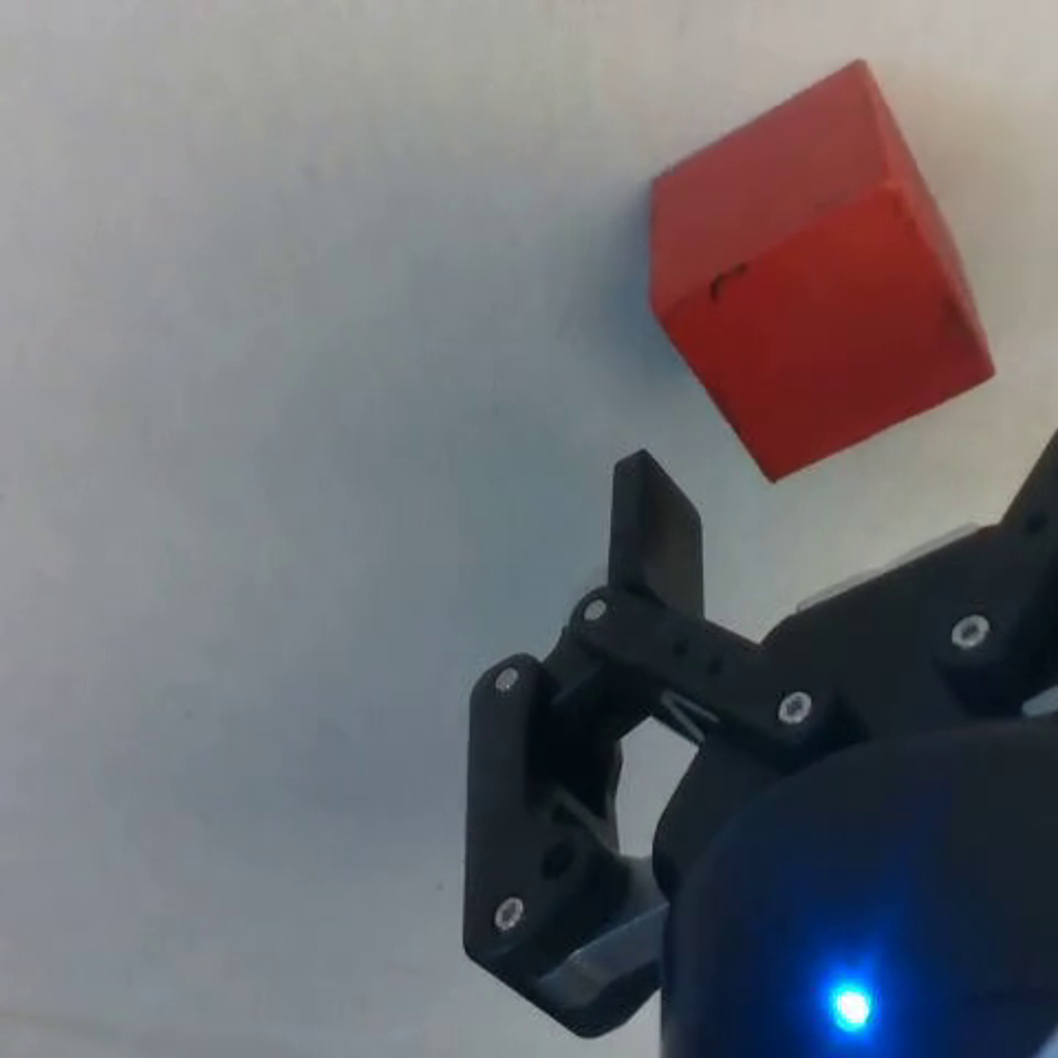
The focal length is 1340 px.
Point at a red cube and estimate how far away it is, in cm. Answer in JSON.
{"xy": [816, 265], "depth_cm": 23.8}
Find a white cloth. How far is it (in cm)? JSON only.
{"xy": [265, 333], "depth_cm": 30.4}
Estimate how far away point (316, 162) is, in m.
0.278
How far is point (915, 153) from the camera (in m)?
0.278
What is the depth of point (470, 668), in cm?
37.7
